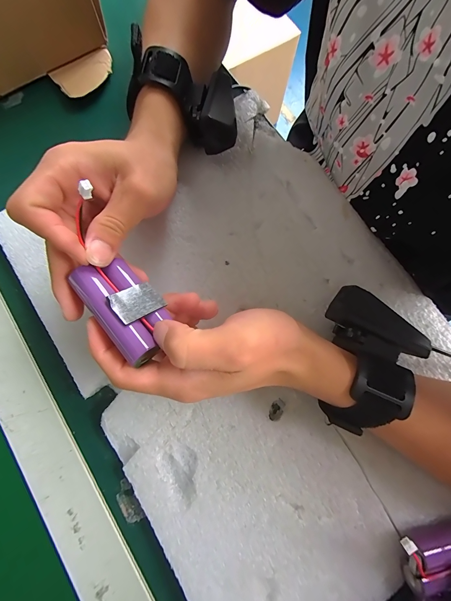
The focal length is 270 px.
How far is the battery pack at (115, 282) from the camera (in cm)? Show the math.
Edges: (81, 180), (137, 367)
Actual size: about 11.5 cm
Size in pixels = sqrt((137 - 81)^2 + (367 - 180)^2) = 195 px
Depth = focal length * actual size / size in pixels = 270 * 11.5 / 195 = 15.9 cm
